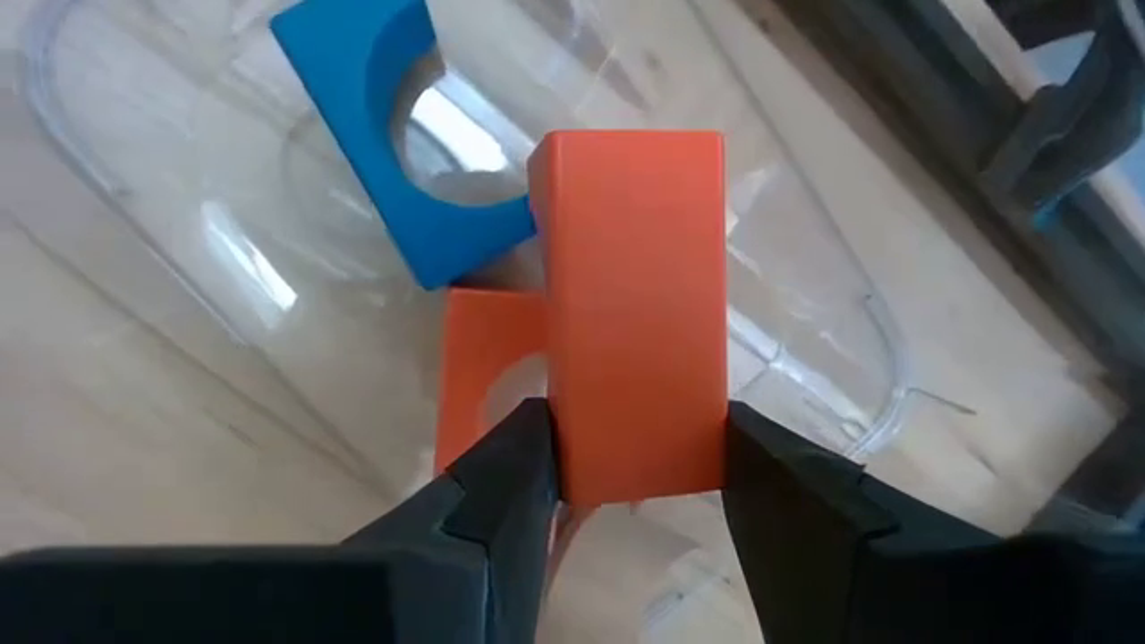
How far away from the viewer does the blue arch near (x=367, y=144) sit?
A. 8 centimetres
B. 17 centimetres
C. 25 centimetres
D. 12 centimetres
D
Estimate the actual length of the orange block.
A. 1 centimetre
B. 3 centimetres
C. 6 centimetres
D. 2 centimetres
C
Please report the distance between the lens and the orange arch near (x=487, y=380).
A. 37 centimetres
B. 22 centimetres
C. 62 centimetres
D. 13 centimetres
D
